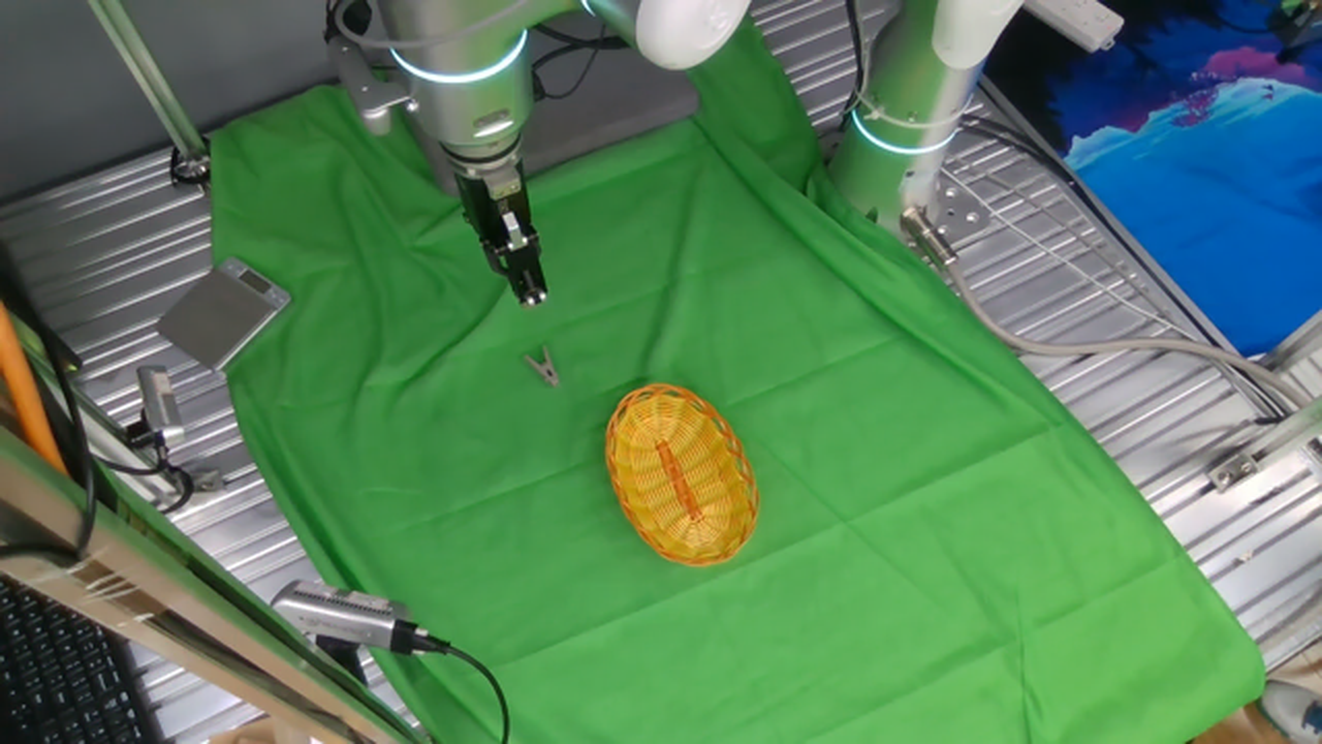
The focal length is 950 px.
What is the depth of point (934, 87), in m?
0.994
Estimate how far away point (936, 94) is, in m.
1.003
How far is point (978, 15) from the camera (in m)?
0.902
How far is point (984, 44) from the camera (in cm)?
96.0
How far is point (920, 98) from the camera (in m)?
1.009
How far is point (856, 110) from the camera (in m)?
1.090
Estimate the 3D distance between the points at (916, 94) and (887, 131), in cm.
6.6
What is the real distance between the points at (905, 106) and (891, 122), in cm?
3.1
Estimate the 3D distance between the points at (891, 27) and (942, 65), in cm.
6.7
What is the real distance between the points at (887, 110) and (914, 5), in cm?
13.6
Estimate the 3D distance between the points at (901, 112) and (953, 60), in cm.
8.6
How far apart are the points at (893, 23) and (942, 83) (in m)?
0.080
